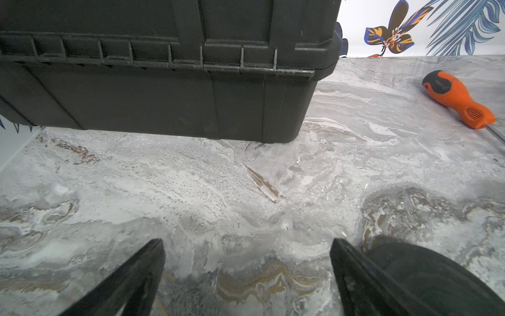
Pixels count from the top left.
What's the depth of the screwdriver at (x=446, y=89) in this frame?
(A) 44.2 centimetres (B) 27.2 centimetres (C) 16.8 centimetres
(B) 27.2 centimetres
What left-right shift would put the TCP in line with the screwdriver at (x=446, y=89)?
(A) 30.5 centimetres left (B) 30.5 centimetres right
(B) 30.5 centimetres right
